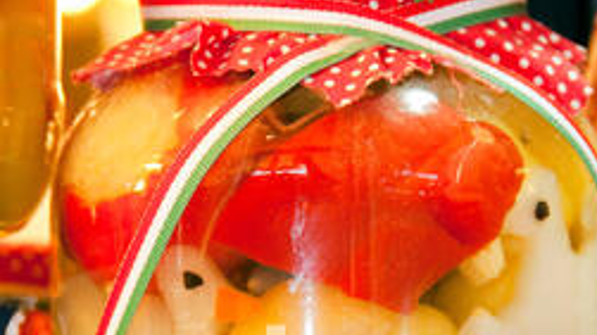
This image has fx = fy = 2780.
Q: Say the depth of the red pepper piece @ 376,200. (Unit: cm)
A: 68.1 centimetres
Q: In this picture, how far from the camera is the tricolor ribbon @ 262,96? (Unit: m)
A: 0.682 metres
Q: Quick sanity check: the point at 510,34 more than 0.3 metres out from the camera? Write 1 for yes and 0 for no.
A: 1
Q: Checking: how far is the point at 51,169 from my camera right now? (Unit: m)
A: 0.740 metres
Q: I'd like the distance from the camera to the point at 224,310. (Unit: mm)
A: 684 millimetres
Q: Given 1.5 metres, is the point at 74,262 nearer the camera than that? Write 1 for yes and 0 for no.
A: 1
